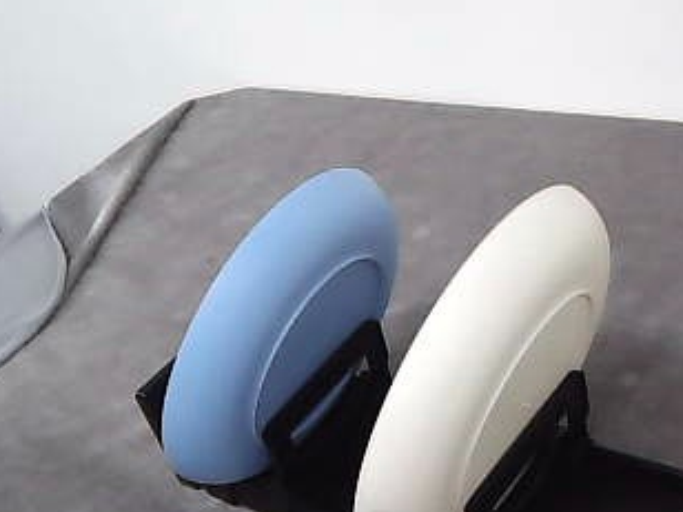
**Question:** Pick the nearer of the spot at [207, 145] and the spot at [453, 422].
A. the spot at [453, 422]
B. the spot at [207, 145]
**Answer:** A

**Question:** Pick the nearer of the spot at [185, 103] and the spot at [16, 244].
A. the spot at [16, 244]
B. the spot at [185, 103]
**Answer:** A

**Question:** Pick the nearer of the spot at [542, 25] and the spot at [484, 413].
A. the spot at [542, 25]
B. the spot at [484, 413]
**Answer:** B

